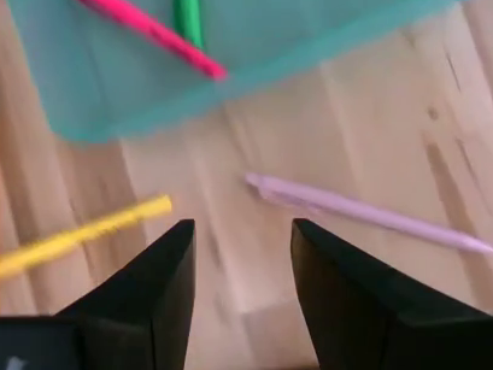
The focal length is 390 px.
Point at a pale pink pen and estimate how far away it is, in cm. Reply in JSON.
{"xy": [367, 215], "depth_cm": 23.4}
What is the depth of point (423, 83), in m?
0.23
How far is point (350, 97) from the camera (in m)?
0.24
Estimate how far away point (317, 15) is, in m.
0.24
